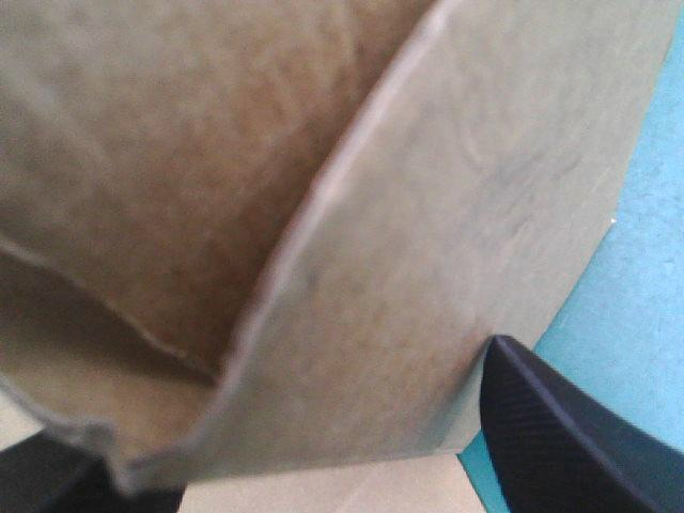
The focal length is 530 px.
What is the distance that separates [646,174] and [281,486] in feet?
0.64

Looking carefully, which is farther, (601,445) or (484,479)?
(484,479)

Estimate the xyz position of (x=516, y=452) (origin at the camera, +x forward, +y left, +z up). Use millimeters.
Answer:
(101, -33, -42)

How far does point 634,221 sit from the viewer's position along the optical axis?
0.21m

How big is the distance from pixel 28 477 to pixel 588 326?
0.625 ft

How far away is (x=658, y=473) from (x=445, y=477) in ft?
0.48

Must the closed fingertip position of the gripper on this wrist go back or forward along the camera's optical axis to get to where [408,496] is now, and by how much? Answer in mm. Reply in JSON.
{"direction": "forward", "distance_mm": 82}

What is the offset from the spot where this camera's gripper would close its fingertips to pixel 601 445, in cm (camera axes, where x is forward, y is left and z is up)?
(-4.5, -3.6, 0.1)

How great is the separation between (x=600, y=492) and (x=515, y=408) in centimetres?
3.0

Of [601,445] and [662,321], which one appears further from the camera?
[662,321]

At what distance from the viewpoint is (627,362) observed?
19.4 cm

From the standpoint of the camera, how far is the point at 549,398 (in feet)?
0.30

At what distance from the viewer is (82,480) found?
0.07 metres

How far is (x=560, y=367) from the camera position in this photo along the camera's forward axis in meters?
0.20

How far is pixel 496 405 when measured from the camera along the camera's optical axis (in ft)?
0.36

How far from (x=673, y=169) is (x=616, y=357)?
2.99 inches

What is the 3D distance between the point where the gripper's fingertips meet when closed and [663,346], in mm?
133

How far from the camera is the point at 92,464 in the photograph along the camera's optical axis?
6.9 cm

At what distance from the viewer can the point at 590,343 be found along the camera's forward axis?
200 mm

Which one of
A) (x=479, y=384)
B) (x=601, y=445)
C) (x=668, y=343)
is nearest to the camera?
(x=601, y=445)

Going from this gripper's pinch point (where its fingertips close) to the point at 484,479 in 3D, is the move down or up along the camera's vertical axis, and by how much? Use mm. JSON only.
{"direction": "down", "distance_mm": 60}

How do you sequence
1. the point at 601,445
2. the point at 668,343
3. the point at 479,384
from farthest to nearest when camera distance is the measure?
the point at 668,343, the point at 479,384, the point at 601,445

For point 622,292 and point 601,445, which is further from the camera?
point 622,292

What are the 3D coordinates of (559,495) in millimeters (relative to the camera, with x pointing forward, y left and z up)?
(84, -34, -41)

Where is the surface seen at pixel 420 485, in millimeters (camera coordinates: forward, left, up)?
(204, -30, -97)

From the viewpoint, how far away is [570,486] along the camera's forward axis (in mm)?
80
